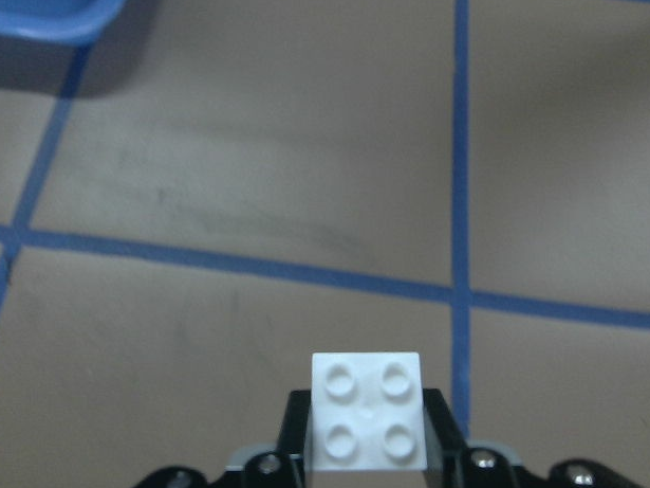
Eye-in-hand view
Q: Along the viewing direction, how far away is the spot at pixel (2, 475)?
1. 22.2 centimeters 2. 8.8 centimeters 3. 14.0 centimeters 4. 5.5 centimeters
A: 1.
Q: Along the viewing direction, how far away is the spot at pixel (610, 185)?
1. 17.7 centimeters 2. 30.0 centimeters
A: 2.
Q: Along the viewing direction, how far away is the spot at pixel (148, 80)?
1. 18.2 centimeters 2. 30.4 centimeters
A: 2.
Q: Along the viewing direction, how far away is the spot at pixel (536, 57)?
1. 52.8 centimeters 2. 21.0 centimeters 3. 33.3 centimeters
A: 3.
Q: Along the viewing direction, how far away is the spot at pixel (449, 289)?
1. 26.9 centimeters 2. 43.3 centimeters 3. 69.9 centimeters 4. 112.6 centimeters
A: 1.
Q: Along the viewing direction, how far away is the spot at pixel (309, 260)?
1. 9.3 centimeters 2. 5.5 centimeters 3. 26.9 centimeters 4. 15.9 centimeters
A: 3.
